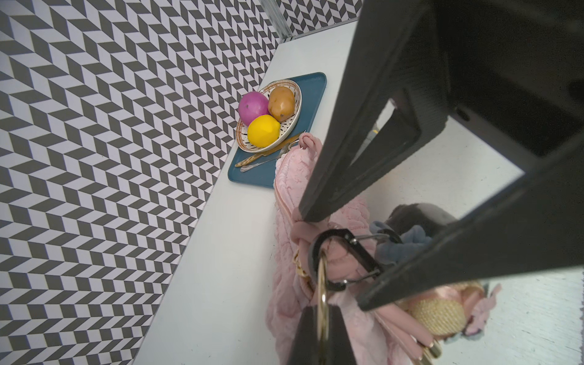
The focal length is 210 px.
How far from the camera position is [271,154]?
19.29 inches

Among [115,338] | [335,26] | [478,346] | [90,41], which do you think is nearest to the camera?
[478,346]

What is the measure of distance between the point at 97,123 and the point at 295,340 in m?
0.54

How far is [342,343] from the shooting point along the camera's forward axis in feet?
0.21

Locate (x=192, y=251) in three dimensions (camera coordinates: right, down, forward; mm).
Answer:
(-240, 159, 506)

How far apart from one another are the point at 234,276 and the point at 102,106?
40.3 cm

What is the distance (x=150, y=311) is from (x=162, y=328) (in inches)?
4.12

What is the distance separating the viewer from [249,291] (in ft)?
1.25

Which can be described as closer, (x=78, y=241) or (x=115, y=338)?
(x=78, y=241)

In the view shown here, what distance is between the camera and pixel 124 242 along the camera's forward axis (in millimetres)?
485

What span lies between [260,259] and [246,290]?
0.194ft

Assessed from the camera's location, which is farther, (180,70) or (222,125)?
(222,125)

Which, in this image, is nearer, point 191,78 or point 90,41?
point 90,41

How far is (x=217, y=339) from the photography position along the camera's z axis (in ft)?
1.24

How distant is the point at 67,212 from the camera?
0.41 metres

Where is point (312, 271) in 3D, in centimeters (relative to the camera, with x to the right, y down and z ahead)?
(1.0, 4.1, 9.9)

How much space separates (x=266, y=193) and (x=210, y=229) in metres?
0.17

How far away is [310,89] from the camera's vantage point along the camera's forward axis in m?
0.51

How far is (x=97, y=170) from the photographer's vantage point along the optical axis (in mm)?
433

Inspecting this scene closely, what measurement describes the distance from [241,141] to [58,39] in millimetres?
333

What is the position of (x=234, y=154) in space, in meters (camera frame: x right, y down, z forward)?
(-0.155, -0.069, 0.576)

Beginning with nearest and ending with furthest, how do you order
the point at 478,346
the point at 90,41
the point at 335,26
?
the point at 478,346 → the point at 90,41 → the point at 335,26

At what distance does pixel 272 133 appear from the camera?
475mm
